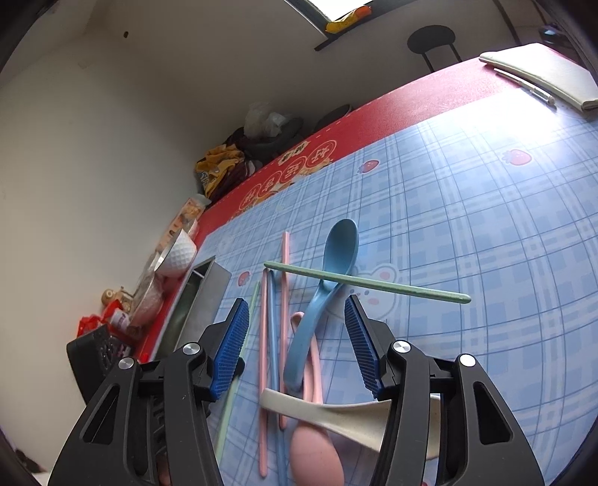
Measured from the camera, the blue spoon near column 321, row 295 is 176 mm away.
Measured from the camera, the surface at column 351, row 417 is 102 mm away.
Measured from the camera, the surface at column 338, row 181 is 293 mm away.
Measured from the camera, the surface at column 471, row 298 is 105 mm away.
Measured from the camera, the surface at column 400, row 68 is 752 mm away.
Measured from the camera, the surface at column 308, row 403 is 119 mm away.
